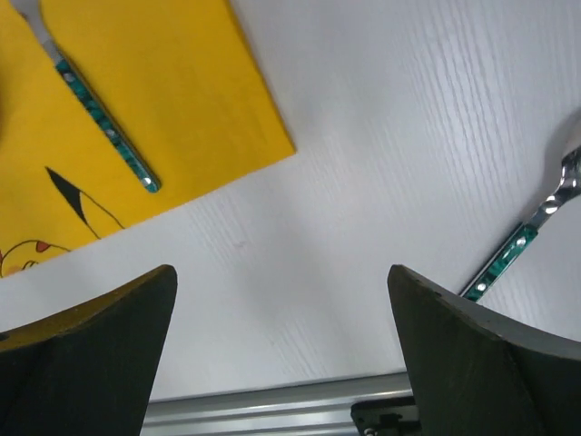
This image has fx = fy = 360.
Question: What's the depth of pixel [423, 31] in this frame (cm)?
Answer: 21.6 cm

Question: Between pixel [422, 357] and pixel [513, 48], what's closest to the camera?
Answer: Pixel [422, 357]

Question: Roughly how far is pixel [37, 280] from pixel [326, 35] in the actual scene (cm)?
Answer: 38.9 cm

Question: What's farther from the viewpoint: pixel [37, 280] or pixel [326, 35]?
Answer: Pixel [37, 280]

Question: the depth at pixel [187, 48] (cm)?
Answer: 24.6 cm

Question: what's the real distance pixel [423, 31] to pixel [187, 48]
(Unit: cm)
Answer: 15.6 cm

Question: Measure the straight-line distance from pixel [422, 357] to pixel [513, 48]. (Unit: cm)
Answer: 20.0 cm

